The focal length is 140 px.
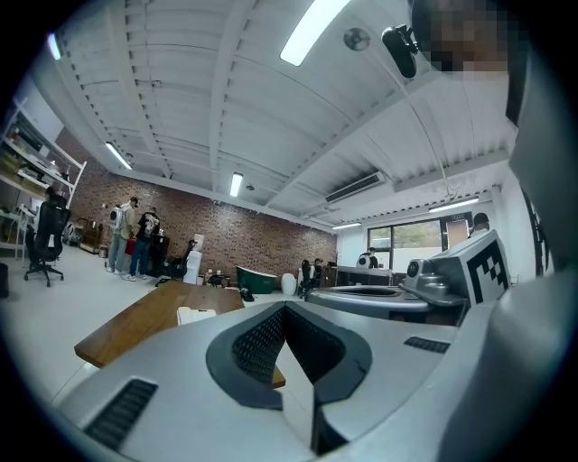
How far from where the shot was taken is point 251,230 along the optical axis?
4.166 m

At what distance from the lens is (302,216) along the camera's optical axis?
473.7 centimetres

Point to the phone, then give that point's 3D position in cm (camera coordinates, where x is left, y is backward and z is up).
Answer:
(200, 314), at (35.7, -44.3, -34.4)

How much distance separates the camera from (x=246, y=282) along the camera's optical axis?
327.0 centimetres

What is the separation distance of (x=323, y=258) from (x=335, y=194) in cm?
305.1

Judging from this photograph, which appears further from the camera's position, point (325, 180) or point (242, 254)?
point (242, 254)

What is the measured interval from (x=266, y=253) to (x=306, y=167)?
2887mm

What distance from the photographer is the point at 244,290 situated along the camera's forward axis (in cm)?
297.0

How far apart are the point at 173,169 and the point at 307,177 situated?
367.0cm

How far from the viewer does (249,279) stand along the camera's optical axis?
3343 millimetres

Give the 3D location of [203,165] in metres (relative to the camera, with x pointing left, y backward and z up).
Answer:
(2.073, -2.817, 1.569)

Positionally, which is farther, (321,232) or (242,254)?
(321,232)

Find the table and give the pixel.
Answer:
[135,320]

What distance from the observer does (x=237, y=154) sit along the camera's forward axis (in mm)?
2416

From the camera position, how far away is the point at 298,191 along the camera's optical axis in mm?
3532

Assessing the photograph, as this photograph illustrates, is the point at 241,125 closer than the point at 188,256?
Yes

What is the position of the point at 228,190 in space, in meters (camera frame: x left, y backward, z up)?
(1.820, -3.854, 1.189)

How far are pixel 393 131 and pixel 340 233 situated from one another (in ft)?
15.096

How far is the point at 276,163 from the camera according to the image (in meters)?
2.615
